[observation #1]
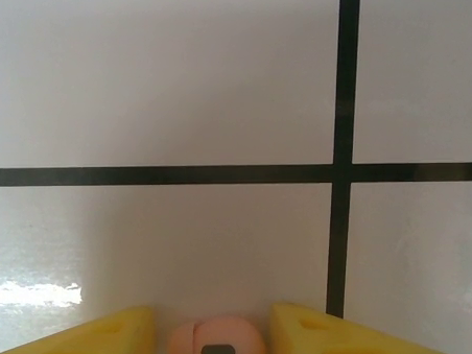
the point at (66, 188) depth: 85 millimetres
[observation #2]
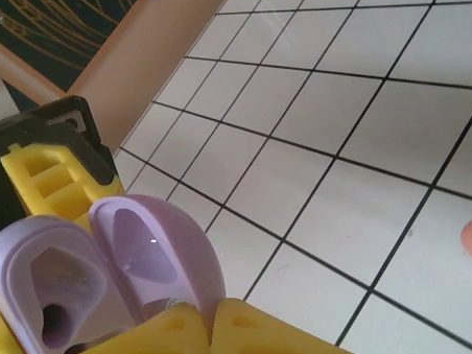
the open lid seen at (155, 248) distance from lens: 88 millimetres
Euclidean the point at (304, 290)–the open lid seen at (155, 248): 306 millimetres
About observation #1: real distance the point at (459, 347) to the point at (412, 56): 66 millimetres
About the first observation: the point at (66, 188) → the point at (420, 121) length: 75 millimetres
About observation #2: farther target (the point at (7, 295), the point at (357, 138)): The point at (357, 138)
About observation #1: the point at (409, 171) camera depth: 88 millimetres
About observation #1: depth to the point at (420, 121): 86 millimetres
